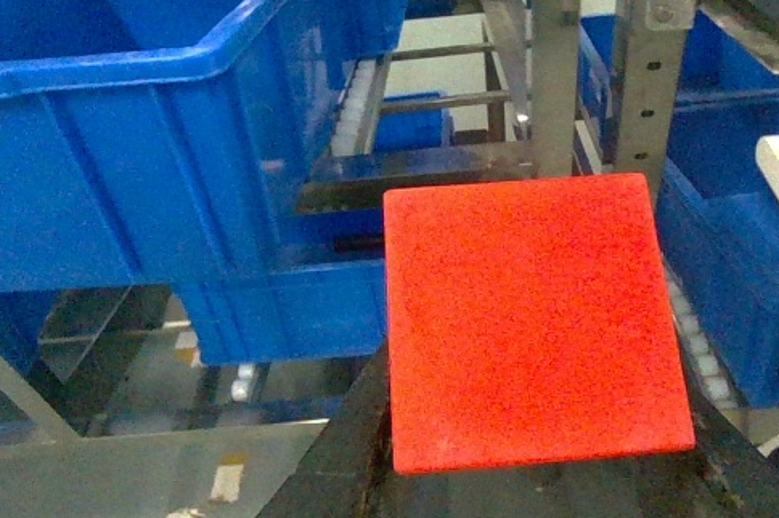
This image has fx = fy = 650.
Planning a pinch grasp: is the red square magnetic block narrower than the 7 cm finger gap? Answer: Yes.
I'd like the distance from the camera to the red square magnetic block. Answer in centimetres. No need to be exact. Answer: ~7 cm.
